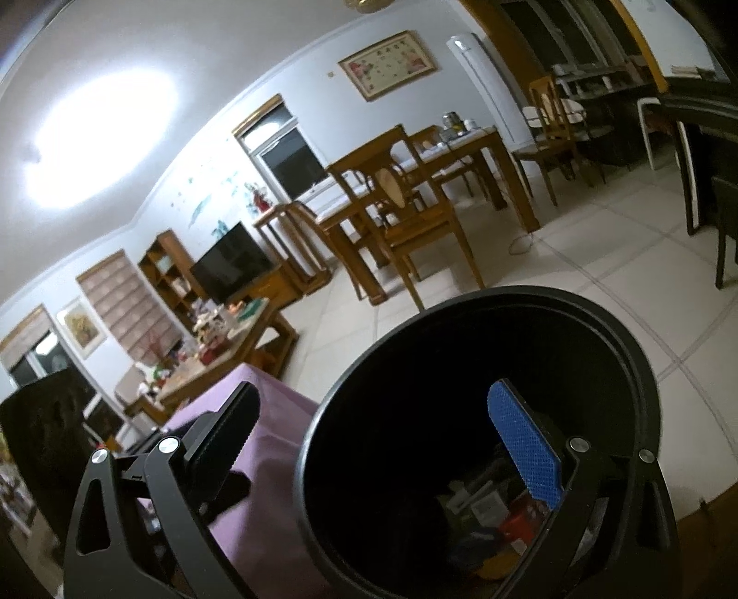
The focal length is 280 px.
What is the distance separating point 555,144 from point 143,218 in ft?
18.063

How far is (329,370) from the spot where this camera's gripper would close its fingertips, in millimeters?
1687

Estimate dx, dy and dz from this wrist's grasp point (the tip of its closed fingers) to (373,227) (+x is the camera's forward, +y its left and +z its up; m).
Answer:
(1.362, -0.017, 0.473)

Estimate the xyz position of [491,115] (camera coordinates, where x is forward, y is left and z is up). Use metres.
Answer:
(2.610, -1.450, 2.311)

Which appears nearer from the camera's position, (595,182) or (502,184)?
(595,182)

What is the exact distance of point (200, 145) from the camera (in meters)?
2.930

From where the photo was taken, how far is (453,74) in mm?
2419

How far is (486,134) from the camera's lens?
142.8 cm

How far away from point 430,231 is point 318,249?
2.352m

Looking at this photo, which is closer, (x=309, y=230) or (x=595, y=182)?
(x=595, y=182)

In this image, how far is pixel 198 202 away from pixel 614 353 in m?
4.421

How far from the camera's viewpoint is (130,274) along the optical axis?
327.2 centimetres

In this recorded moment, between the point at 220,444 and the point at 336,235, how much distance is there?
1936mm

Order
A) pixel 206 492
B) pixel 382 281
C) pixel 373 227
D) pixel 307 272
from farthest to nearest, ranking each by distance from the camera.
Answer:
pixel 307 272, pixel 382 281, pixel 373 227, pixel 206 492

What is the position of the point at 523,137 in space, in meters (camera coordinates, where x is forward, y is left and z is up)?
(2.363, -1.664, 1.861)

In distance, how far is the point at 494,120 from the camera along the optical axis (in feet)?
8.694

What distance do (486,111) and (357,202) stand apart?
8.546 feet

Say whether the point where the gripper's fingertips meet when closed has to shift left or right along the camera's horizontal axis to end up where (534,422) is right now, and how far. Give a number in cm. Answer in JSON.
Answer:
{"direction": "right", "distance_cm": 5.2}

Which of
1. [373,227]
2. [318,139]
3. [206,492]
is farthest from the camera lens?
[318,139]

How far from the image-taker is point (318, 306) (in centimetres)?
284.6

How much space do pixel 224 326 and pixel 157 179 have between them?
3058mm

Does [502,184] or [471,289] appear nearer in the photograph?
[471,289]

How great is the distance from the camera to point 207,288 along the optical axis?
11.845 ft

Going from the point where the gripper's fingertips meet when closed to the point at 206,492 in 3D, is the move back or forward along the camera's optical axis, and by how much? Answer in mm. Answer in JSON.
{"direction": "back", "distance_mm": 64}

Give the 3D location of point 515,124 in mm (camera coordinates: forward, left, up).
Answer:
(2315, -1571, 1996)

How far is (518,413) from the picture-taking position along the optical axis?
0.085 meters

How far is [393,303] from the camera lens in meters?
2.021
